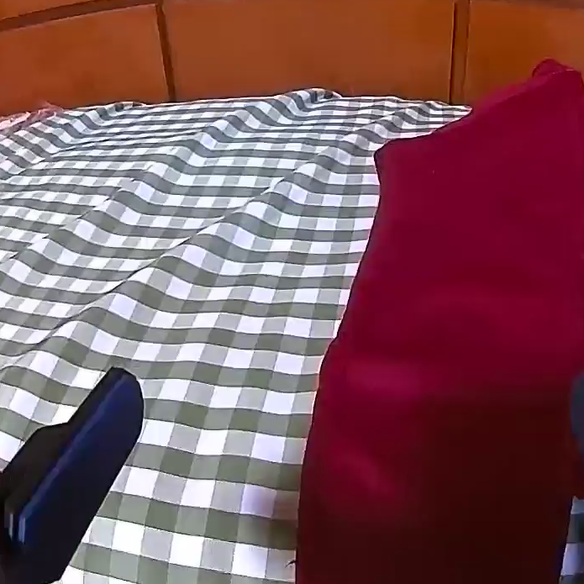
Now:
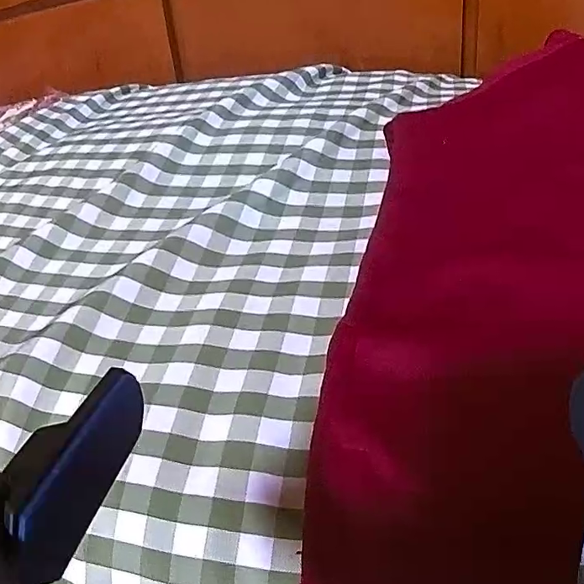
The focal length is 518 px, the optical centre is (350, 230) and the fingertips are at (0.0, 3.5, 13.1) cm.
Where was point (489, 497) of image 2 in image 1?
[471, 510]
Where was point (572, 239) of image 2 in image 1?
[550, 271]
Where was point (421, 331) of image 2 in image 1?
[410, 353]
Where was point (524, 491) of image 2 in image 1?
[504, 506]
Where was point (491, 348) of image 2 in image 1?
[474, 371]
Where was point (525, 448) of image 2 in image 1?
[505, 465]
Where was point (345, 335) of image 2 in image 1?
[337, 355]
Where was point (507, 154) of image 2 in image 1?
[491, 186]
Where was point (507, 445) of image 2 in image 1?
[488, 463]
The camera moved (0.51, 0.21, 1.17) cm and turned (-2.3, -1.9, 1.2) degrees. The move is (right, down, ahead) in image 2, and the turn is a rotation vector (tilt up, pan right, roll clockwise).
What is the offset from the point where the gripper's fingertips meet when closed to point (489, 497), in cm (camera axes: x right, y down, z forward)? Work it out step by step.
In image 1: (471, 510)
Lens distortion: too large to triangulate
Depth ≈ 15.5 cm
Right of the camera ≈ 4.7 cm
Down from the camera ≈ 9.1 cm
Offset = (right, down, depth) − fingertips = (4.7, 9.1, 15.5) − (0.0, 3.5, 13.1) = (4.7, 5.6, 2.4) cm
Between the fingers? no
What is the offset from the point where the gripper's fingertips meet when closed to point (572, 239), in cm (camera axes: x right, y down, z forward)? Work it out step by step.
In image 1: (550, 271)
Lens distortion: too large to triangulate
Depth ≈ 23.0 cm
Right of the camera ≈ 10.6 cm
Down from the camera ≈ 0.4 cm
Offset = (right, down, depth) − fingertips = (10.6, 0.4, 23.0) − (0.0, 3.5, 13.1) = (10.6, -3.1, 9.9) cm
Between the fingers? no
